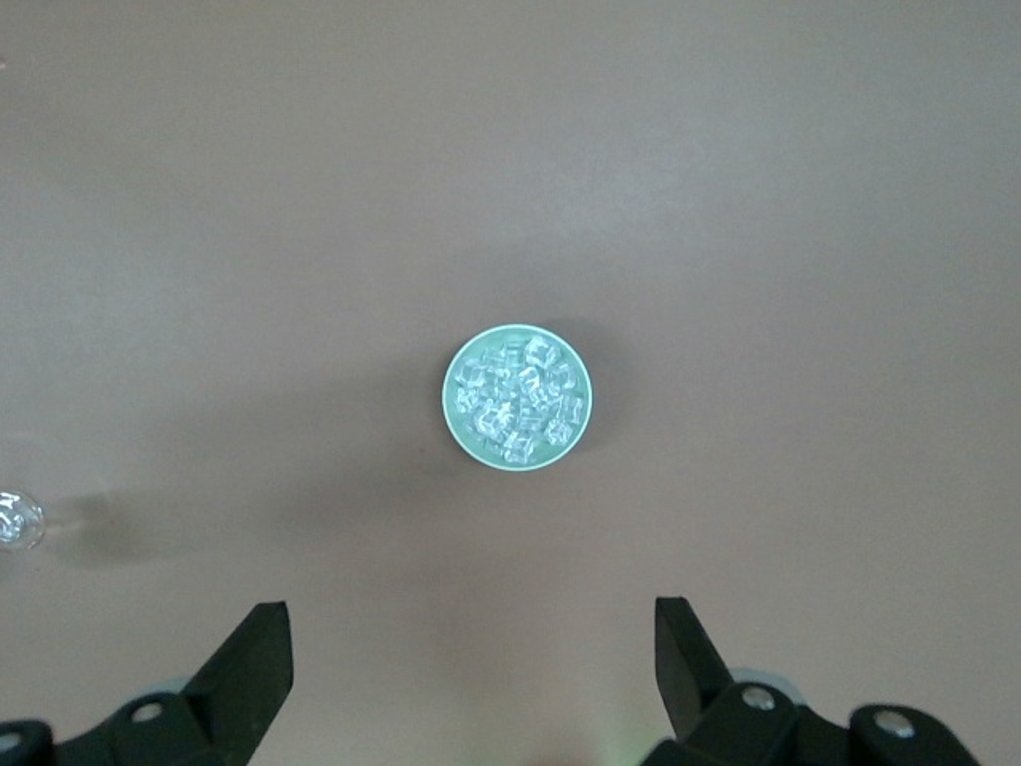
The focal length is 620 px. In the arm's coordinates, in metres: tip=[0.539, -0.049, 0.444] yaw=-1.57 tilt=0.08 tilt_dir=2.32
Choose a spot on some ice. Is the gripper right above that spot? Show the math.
Ice: pixel (514, 398)
Going straight down, the gripper lands at: (523, 375)
Offset right in the picture ≈ -0.009 m
Offset up in the picture ≈ -0.021 m
Picture right, in the arm's axes = (cos(yaw), sin(yaw)) = (cos(-1.57), sin(-1.57)) = (0.001, -1.000)
Picture up, in the arm's axes = (-sin(yaw), cos(yaw)) = (1.000, 0.001)
Move = offset right · picture right + offset up · picture up = -0.009 · (0.001, -1.000) + (-0.021) · (1.000, 0.001) = (-0.021, 0.009) m
Goal = tip + move = (0.539, -0.049) + (-0.021, 0.009) = (0.518, -0.040) m
Length of the move = √((-0.021)² + 0.009²) = 0.023 m
Lined up (within 0.02 m)? 0.023 ≥ 0.02, so no
